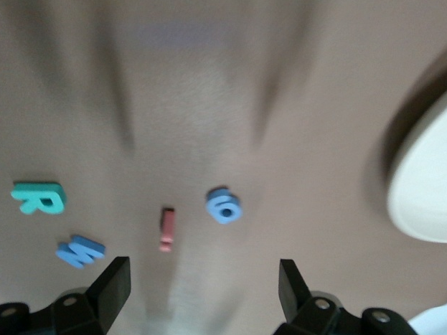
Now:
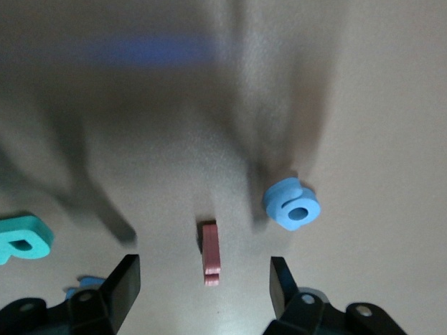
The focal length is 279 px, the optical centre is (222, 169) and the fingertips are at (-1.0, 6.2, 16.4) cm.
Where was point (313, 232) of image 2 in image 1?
[238, 228]
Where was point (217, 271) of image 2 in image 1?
[170, 241]
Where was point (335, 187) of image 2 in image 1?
[256, 199]
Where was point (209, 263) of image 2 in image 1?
[165, 235]
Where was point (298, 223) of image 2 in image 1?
[227, 219]
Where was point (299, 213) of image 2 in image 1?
[227, 212]
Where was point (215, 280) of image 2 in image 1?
[167, 247]
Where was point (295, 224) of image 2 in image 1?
[225, 219]
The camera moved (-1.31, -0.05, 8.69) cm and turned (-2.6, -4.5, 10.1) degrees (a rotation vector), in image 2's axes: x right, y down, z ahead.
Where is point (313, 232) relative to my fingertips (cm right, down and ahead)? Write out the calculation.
Same point in image 1: (238, 228)
Lens distortion: small
With the camera's turn undone = (238, 228) rotated by (2.6, 4.5, -10.1) degrees = (269, 210)
Disparity in x = 269 - 313 = -44 px
Pixels from centre = 269 - 222 = 47 px
Depth = (focal length · move right - pixels from centre · move ahead) / disparity = (279 · (-1.31) - 47 · 8.69) / (-44) = (-365.49 - 408.43) / (-44) = -773.92 / (-44) = 17.6 cm
Right of the camera = (x - centre x) · depth / focal length = (313 - 222) · 17.6 / 279 = 5.7 cm
Down from the camera = (y - centre y) · depth / focal length = (232 - 169) · 17.6 / 279 = 4.0 cm
Offset = (right, down, depth) - fingertips = (5.7, 4.0, 17.6) - (-1.0, 6.2, 16.4) = (6.7, -2.2, 1.2) cm
Between the fingers? no
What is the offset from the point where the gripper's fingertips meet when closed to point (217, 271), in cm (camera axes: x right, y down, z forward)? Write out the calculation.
Same point in image 1: (170, 241)
Lens distortion: small
With the camera's turn undone = (170, 241) rotated by (2.6, 4.5, -10.1) degrees = (205, 233)
Disparity in y = 233 - 271 = -38 px
Pixels from centre = 233 - 169 = 64 px
Depth = (focal length · move down - pixels from centre · move ahead) / disparity = (279 · (-0.05) - 64 · 8.69) / (-38) = (-13.95 - 556.16) / (-38) = -570.11 / (-38) = 15.0 cm
Right of the camera = (x - centre x) · depth / focal length = (217 - 222) · 15.0 / 279 = -0.3 cm
Down from the camera = (y - centre y) · depth / focal length = (271 - 169) · 15.0 / 279 = 5.5 cm
Offset = (right, down, depth) - fingertips = (-0.3, 5.5, 15.0) - (-1.0, 6.2, 16.4) = (0.7, -0.7, -1.4) cm
Between the fingers? yes
